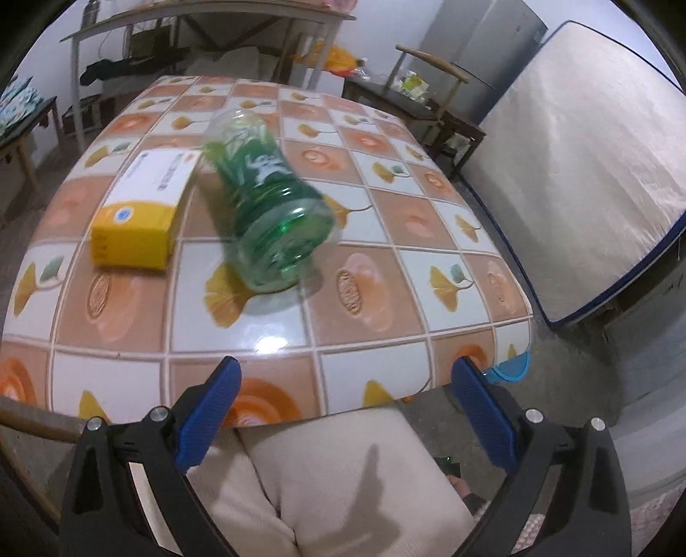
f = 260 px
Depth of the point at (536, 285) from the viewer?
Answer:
Roughly 122.1 cm
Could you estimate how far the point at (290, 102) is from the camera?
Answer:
Roughly 41.9 cm
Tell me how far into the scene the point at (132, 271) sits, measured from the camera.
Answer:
Roughly 15.8 cm
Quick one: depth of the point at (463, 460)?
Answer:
Roughly 58.0 cm
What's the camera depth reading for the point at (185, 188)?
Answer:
Roughly 18.8 cm
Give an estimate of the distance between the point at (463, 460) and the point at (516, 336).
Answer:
Roughly 53.8 cm
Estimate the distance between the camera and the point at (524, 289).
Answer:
Roughly 120.6 cm
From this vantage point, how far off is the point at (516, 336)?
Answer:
Roughly 28.1 cm
